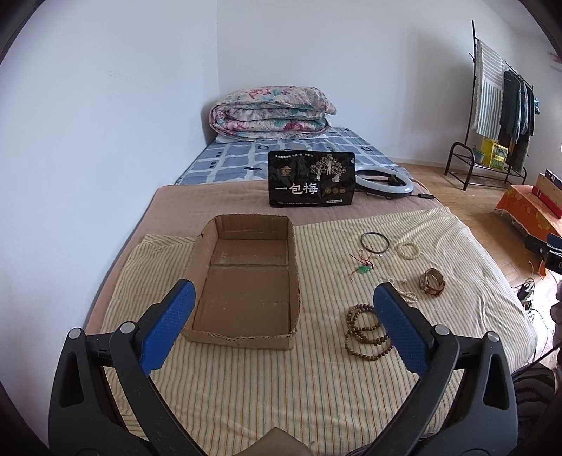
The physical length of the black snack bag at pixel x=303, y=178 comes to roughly 23.4 centimeters.
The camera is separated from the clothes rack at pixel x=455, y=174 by 167.1 centimeters.
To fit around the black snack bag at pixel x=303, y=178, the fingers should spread 14.7 centimeters.
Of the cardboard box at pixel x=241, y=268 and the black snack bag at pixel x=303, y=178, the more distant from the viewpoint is the black snack bag.
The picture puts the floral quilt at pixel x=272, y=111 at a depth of 114.5 centimeters.
